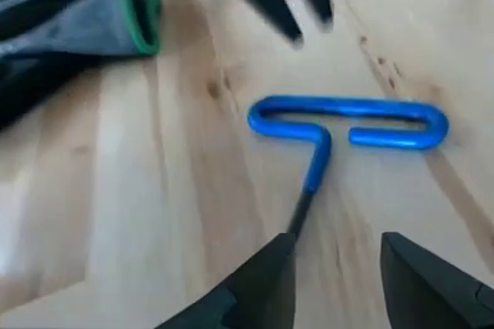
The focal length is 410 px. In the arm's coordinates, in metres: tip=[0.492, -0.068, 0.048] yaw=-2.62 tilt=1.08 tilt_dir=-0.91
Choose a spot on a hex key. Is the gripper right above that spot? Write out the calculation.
Hex key: pixel (392, 138)
Spot straight below the gripper: (370, 322)
Gap right in the picture ≈ 0.020 m
Gap up in the picture ≈ 0.082 m
Picture right, in the arm's axes = (cos(yaw), sin(yaw)) = (cos(-2.62), sin(-2.62)) = (-0.867, -0.498)
Picture up, in the arm's axes = (-sin(yaw), cos(yaw)) = (0.498, -0.867)
Move = gap right × picture right + gap up × picture up = 0.020 × (-0.867, -0.498) + 0.082 × (0.498, -0.867) = (0.023, -0.081) m
Goal = tip + move = (0.492, -0.068) + (0.023, -0.081) = (0.515, -0.149) m
Distance to move = √(0.023² + (-0.081)²) = 0.084 m
Lined up (within 0.02 m)? 0.084 ≥ 0.02, so no
